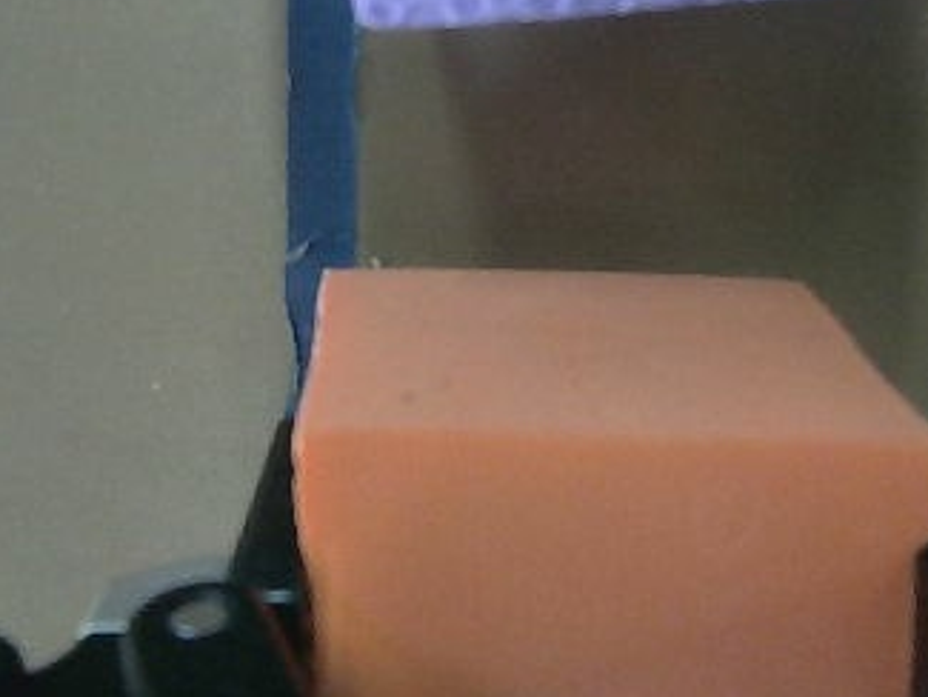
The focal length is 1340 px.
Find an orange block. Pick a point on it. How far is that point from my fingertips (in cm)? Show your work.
Where the fingertips would meet: pixel (588, 479), depth ≈ 15.9 cm
Orange block: pixel (618, 515), depth ≈ 12.4 cm
Forward = object depth - fingertip depth = 12.4 - 15.9 = -3.5 cm
Right of the fingertips ≈ 0.0 cm
Down from the fingertips ≈ -0.5 cm
Straight-line distance = √(forward² + right² + down²) = √((-3.5)² + 0.0² + (-0.5)²) = 3.5 cm
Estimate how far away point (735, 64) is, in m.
0.177
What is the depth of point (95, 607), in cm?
20.5
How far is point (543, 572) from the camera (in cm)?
12.4
